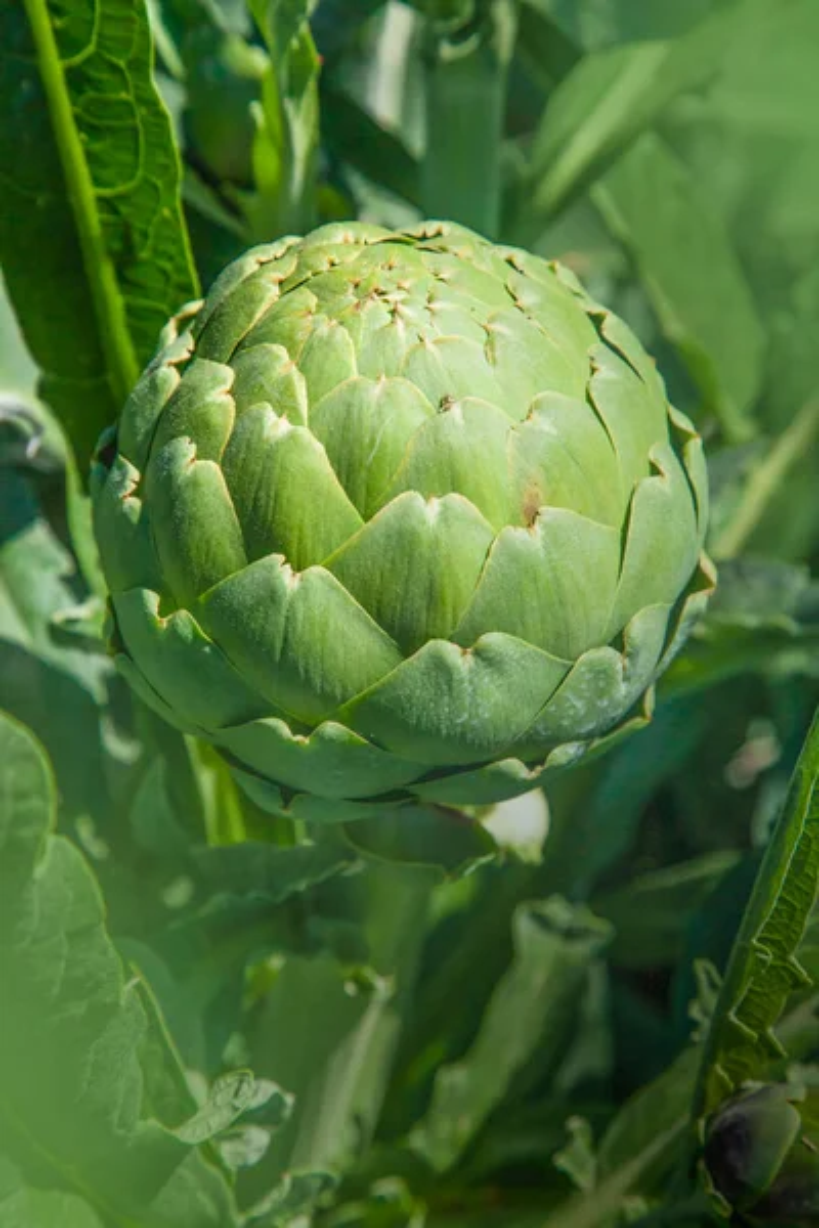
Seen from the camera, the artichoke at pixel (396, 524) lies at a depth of 41.2 cm.
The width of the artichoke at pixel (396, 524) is 10.5 cm.
